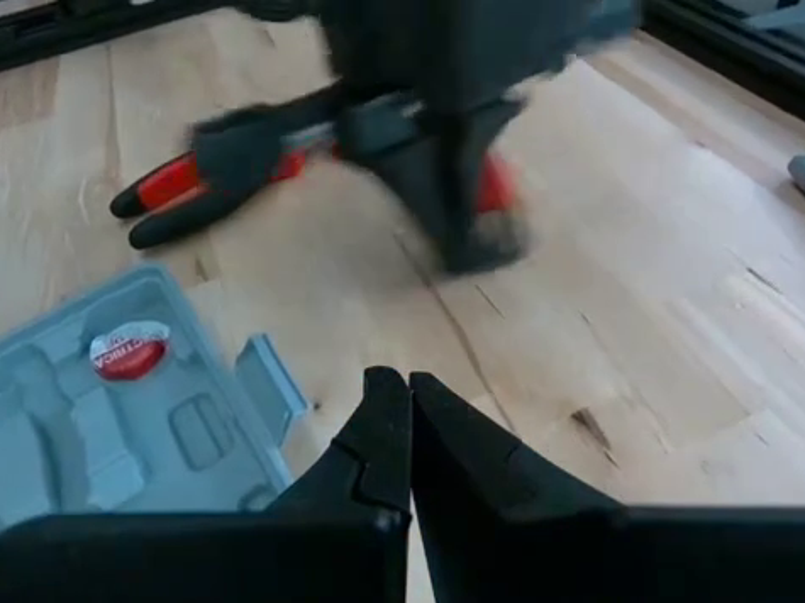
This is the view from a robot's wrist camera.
Prompt: If the hand keeps moving straight where it points, how far until the fingertips are level with the case located at (x=17, y=439)?
Response: About 0.088 metres.

Prompt: Which side would I find the case located at (x=17, y=439) on relative to my fingers, left or right?
Response: Left.

